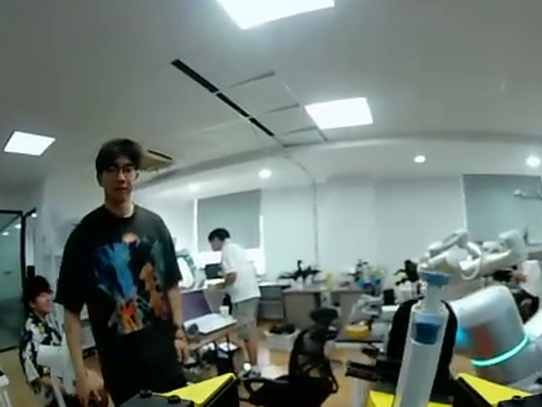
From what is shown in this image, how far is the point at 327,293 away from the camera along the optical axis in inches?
150.13

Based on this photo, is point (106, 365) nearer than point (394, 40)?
Yes

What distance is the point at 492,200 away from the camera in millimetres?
4024

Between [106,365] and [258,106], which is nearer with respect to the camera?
[106,365]

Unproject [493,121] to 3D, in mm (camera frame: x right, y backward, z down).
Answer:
(2354, -2593, -1074)

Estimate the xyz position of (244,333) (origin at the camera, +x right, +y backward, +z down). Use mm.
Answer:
(-302, -2740, 1242)

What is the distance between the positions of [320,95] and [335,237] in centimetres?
294.5

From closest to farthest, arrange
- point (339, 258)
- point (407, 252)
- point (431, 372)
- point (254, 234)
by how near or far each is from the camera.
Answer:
1. point (431, 372)
2. point (407, 252)
3. point (339, 258)
4. point (254, 234)

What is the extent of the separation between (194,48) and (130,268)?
5.344 feet

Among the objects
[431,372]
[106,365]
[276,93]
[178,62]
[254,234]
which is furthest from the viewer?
[254,234]

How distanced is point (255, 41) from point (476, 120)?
97.08 inches

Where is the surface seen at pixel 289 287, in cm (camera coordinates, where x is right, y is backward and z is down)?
(23.9, -399.3, 115.6)

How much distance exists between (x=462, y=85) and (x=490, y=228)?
10.076ft

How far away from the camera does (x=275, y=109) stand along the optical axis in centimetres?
291.4

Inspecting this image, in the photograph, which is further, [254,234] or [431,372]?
[254,234]

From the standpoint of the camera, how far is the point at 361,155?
155.92 inches

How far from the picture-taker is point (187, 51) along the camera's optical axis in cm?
189.9

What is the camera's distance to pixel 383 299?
197.2cm

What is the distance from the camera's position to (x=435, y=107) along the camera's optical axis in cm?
260.8

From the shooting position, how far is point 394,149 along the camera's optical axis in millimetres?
3651

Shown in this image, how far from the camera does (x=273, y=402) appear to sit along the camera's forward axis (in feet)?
4.656

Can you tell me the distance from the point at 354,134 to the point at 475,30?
218.1 centimetres

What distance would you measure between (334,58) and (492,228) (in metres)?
3.943
